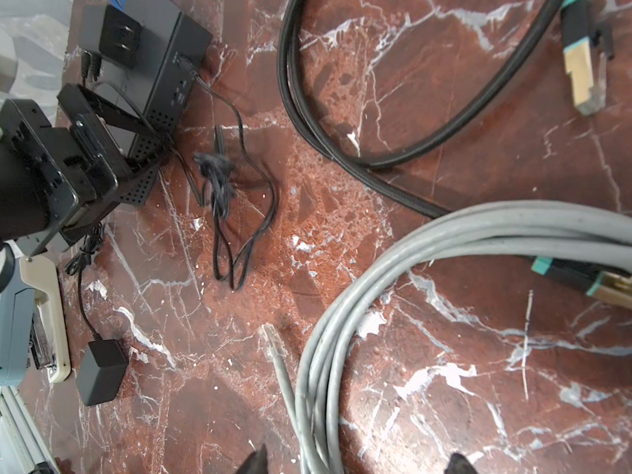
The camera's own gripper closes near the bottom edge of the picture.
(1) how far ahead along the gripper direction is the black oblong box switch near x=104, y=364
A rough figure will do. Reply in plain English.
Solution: Looks like 182mm.
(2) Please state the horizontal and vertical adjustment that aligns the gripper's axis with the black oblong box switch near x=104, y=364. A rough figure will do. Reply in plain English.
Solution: Move 229mm to the left and 116mm down.
